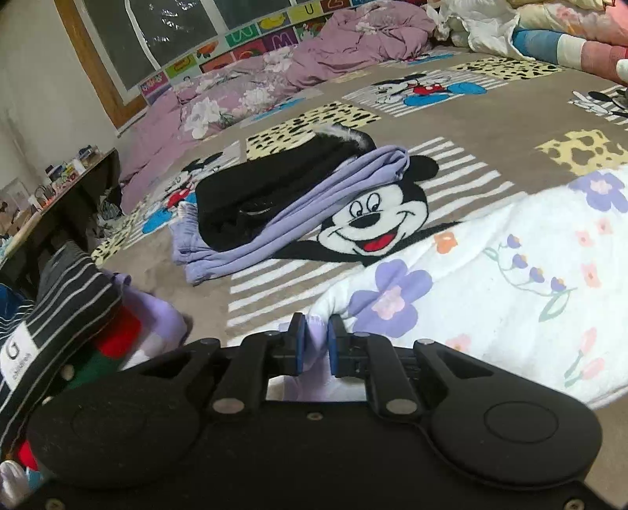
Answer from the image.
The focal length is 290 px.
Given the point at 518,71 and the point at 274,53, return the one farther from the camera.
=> The point at 274,53 is the farther one.
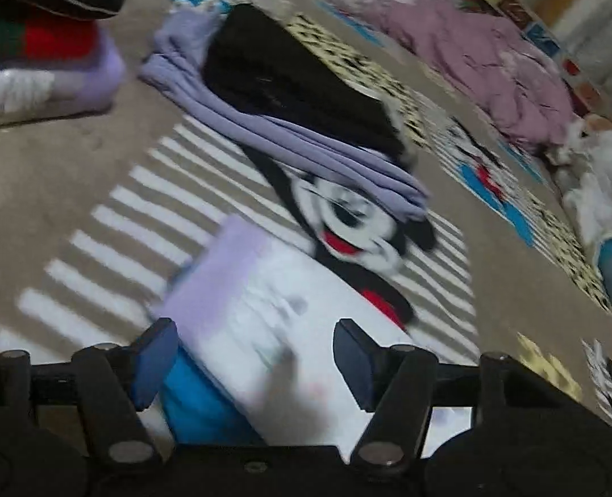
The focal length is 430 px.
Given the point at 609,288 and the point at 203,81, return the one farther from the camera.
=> The point at 609,288 is the farther one.
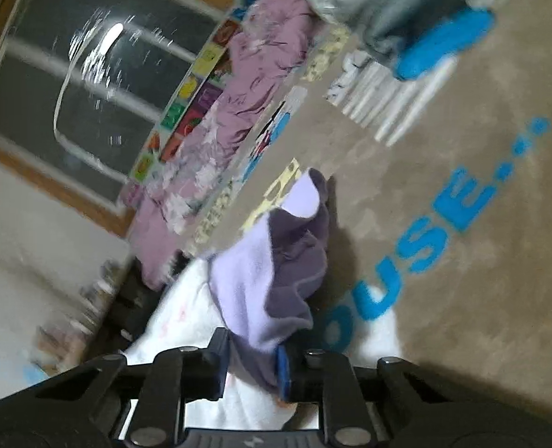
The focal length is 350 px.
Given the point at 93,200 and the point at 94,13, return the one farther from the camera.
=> The point at 93,200 is the farther one.
